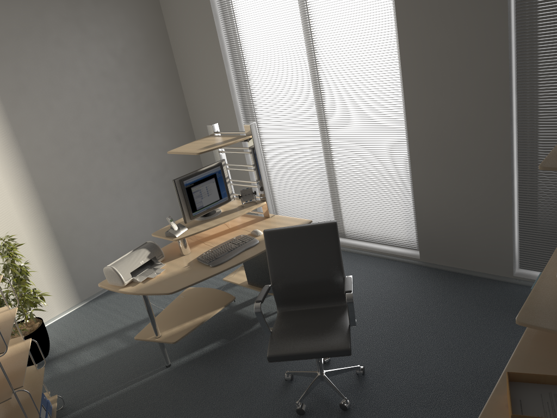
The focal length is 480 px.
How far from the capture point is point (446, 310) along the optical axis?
3715mm

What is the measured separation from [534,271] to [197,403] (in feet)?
9.17

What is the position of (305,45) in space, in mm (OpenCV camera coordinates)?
(255, -1515, 4486)

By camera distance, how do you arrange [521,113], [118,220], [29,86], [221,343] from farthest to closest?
[118,220]
[29,86]
[221,343]
[521,113]

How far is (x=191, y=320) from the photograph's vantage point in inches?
148

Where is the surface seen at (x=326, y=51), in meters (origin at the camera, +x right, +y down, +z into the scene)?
(0.42, -1.39, 4.24)

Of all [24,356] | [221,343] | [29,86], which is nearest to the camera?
[24,356]

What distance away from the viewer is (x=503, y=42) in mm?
3254

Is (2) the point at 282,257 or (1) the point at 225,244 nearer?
(2) the point at 282,257

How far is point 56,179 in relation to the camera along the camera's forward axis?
466cm

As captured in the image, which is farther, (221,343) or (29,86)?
(29,86)

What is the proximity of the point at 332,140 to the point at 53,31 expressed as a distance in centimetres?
280

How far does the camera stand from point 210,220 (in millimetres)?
3983

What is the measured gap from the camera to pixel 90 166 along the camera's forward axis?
193 inches

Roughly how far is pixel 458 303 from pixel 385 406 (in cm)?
120

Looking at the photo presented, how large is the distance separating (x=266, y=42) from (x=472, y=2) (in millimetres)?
2111

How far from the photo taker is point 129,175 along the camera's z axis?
17.2 ft

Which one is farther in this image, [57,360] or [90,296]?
[90,296]

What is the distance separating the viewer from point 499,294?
3778mm

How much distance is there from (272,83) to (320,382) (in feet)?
9.91

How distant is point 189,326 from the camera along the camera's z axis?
12.1ft

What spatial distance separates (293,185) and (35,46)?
2786 mm

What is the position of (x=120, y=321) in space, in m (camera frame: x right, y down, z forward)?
(-1.48, 1.05, 4.51)
